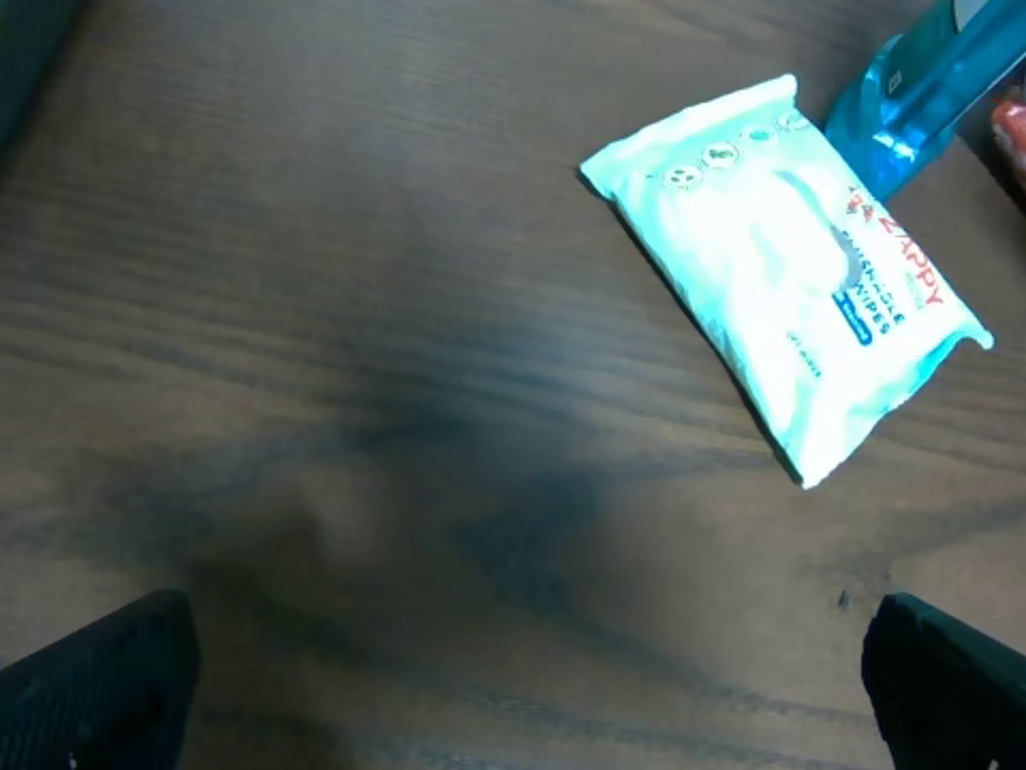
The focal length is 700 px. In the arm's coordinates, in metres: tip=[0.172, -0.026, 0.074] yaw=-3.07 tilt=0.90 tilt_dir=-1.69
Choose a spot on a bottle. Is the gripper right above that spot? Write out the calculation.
Bottle: at (941, 63)
Where the gripper would land: (441, 663)
Offset right in the picture ~ 0.145 m
Offset up in the picture ~ 0.181 m
Picture right, in the arm's axes = (cos(yaw), sin(yaw)) = (cos(-3.07), sin(-3.07)) = (-0.997, -0.072)
Picture up, in the arm's axes = (-sin(yaw), cos(yaw)) = (0.072, -0.997)
Move = offset right * picture right + offset up * picture up = 0.145 * (-0.997, -0.072) + 0.181 * (0.072, -0.997) = (-0.132, -0.191) m
Target = tip + move = (0.172, -0.026) + (-0.132, -0.191) = (0.040, -0.217) m
Distance to move = sqrt((-0.132)**2 + (-0.191)**2) = 0.232 m
Lined up (within 0.02 m)? 0.232 >= 0.02, so no
